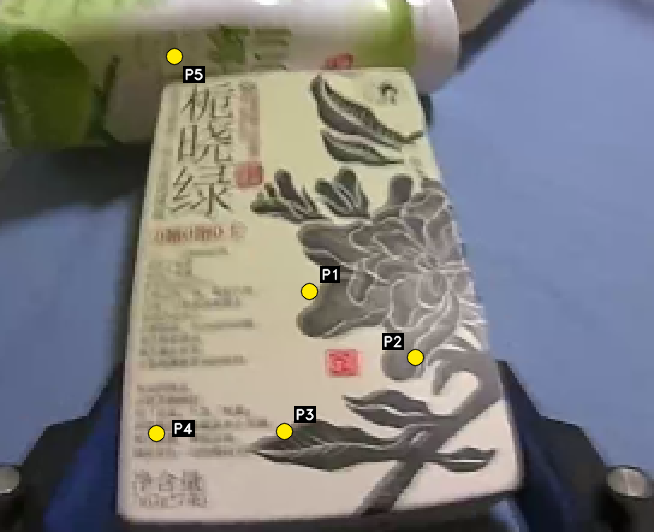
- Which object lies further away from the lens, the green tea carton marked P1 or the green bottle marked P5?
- The green bottle.
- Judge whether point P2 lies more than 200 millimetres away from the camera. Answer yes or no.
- No.
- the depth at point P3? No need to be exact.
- 93 millimetres.
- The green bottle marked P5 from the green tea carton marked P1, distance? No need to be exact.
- 82 millimetres.
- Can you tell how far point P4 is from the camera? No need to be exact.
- 92 millimetres.
